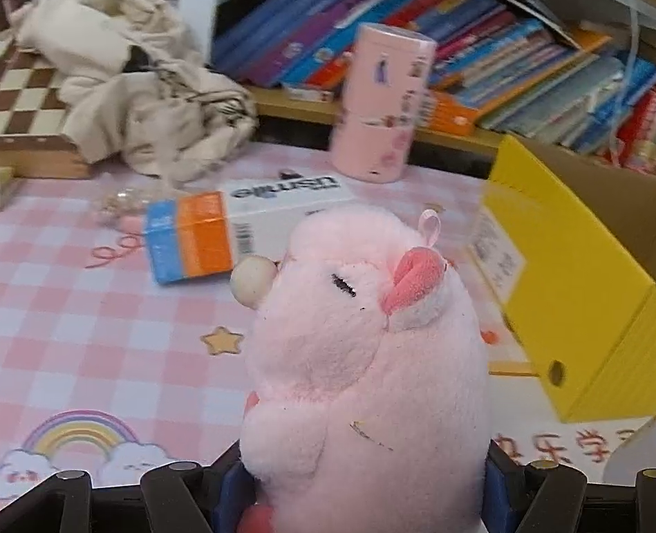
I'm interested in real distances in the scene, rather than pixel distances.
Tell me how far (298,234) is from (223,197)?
0.840 feet

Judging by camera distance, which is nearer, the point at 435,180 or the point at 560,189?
the point at 560,189

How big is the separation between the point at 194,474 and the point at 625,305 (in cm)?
25.8

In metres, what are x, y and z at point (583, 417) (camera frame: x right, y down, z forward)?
(0.173, 0.100, 0.308)

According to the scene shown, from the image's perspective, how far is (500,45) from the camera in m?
0.62

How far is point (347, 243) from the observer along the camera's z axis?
0.12 metres

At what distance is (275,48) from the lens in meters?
0.62

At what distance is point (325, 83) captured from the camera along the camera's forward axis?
64.8cm

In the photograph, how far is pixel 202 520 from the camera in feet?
0.25

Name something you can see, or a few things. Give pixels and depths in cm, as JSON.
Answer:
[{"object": "pink plush pig", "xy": [366, 366], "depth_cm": 10.7}]

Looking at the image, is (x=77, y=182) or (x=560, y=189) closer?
(x=560, y=189)

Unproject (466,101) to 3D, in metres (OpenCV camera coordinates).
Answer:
(0.182, -0.224, 0.654)

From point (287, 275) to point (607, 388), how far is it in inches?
10.54

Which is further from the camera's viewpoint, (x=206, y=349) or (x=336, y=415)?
(x=206, y=349)

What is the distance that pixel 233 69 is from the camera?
62.9 cm

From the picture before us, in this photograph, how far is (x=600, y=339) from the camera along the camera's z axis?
0.28 metres

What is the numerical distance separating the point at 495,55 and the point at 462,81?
0.06 meters

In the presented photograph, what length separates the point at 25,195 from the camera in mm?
425
